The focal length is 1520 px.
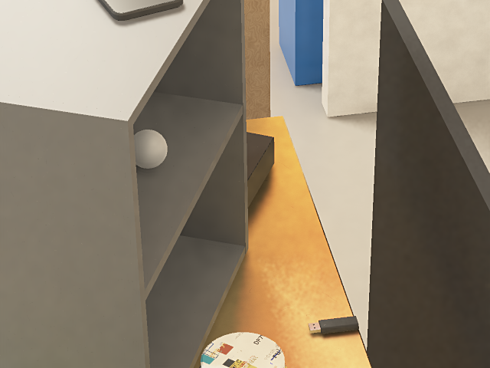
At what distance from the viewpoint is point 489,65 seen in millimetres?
3095

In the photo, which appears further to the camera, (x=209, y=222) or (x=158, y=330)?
(x=209, y=222)

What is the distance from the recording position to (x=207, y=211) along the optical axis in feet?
5.779

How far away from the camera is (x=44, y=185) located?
1.350 m

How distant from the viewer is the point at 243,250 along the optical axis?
5.804 feet

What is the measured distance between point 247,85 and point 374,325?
39.9 cm

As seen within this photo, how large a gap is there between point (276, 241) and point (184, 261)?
118 mm

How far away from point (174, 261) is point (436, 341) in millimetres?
354

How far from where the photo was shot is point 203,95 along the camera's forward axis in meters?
1.668

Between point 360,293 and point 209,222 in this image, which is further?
point 360,293

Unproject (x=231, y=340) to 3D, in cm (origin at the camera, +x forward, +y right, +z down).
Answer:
(145.7, -1.3, 15.0)

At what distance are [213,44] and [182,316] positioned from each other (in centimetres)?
30.0

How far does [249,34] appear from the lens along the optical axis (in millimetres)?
2112

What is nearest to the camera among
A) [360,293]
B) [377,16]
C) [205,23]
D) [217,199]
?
[205,23]

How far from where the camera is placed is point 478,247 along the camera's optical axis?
164.1 cm

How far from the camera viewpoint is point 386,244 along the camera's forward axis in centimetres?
209.2

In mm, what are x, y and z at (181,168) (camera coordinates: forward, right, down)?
(1565, -65, -16)
